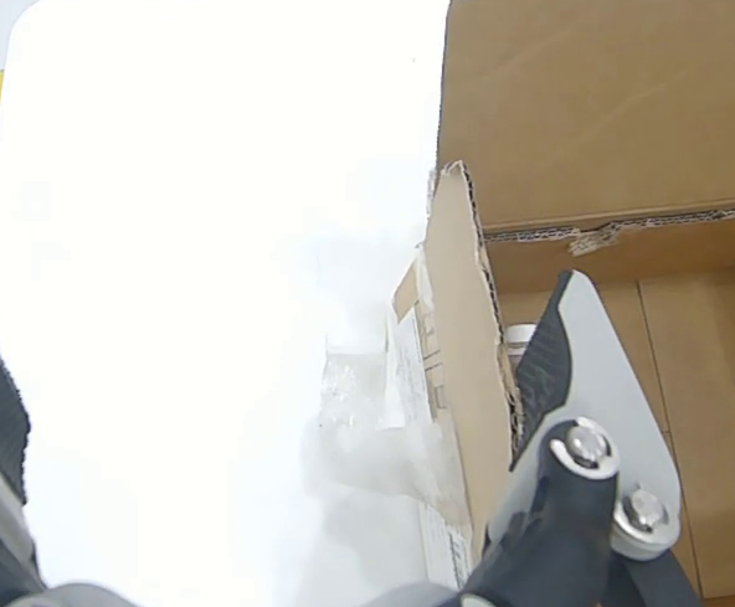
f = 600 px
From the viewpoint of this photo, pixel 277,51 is 19.5 inches away.
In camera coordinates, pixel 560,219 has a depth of 12.2 inches.
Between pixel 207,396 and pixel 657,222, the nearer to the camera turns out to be pixel 657,222.
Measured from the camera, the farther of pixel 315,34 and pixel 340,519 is pixel 315,34.
